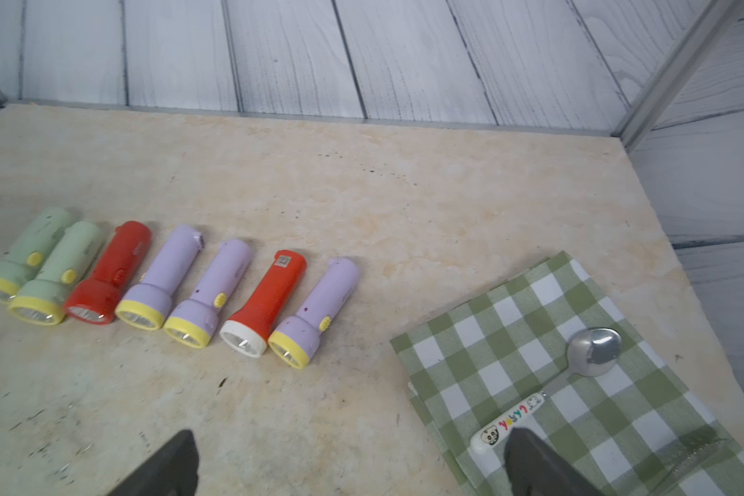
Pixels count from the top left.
Looking down the gripper's axis, how far ahead of the tips is the green checked cloth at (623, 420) in m? Return JSON. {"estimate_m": 0.125}
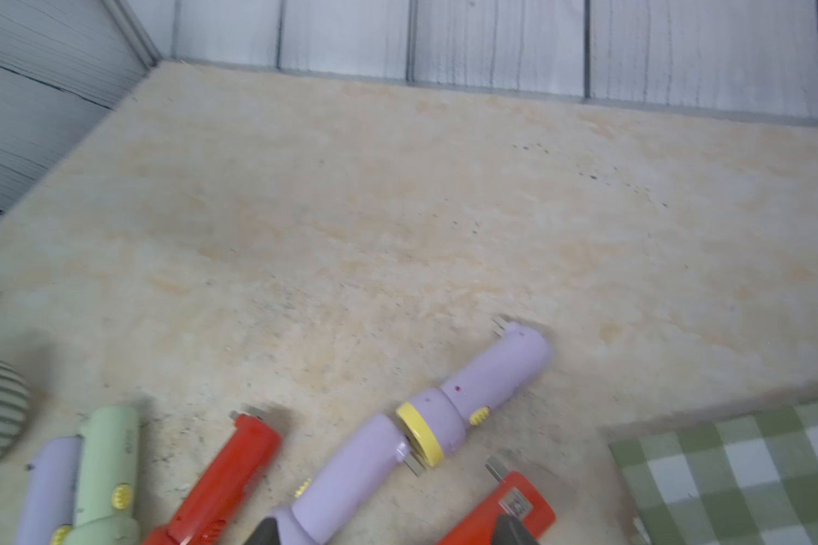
Looking down the gripper's axis, how far ahead of the tips is the green-and-white checked cloth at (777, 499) in m? Return JSON. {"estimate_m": 0.087}
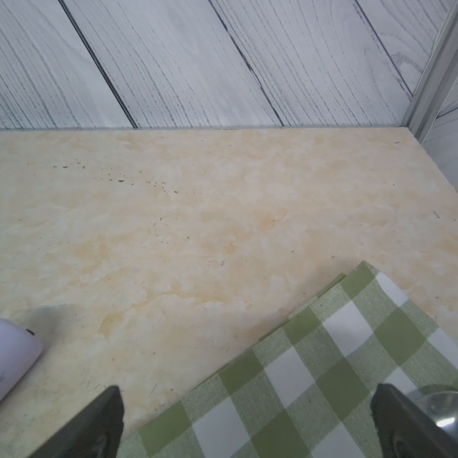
Looking down the gripper's axis, how far ahead of the tips is the green checked cloth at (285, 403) in m? Return JSON. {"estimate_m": 0.030}
